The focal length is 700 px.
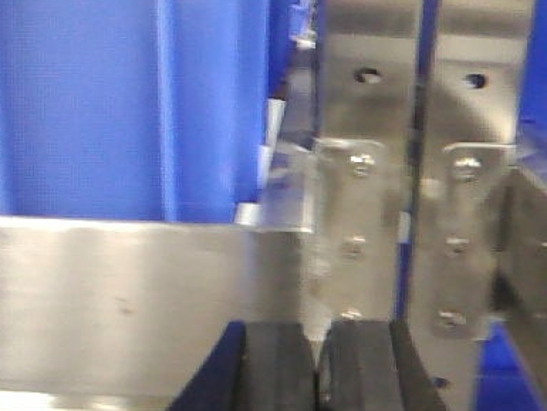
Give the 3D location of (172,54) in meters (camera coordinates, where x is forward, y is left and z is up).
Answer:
(0.265, 0.038, 0.057)

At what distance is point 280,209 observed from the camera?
296mm

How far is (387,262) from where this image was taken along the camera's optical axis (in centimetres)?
40.6

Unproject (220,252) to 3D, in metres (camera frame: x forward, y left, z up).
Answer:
(0.277, 0.021, -0.018)

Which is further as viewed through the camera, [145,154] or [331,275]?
[331,275]

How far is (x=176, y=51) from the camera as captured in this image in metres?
0.266

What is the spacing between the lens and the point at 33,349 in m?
0.292

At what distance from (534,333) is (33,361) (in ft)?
0.856

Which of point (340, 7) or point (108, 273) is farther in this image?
point (340, 7)

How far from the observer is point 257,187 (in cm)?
31.6

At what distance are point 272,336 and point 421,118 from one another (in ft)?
0.956

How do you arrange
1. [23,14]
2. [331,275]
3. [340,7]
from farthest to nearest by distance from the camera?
[331,275], [340,7], [23,14]

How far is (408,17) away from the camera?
1.130 ft

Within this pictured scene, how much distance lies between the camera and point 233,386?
0.310 feet

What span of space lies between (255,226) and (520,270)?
181mm

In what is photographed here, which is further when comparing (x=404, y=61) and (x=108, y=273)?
(x=404, y=61)

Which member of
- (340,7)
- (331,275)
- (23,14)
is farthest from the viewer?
(331,275)

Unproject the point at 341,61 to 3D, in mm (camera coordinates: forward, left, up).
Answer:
(357, -35, 74)

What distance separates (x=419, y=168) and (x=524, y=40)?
0.287ft

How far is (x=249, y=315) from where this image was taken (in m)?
0.285

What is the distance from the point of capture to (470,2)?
0.343m

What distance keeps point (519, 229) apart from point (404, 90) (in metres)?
0.103
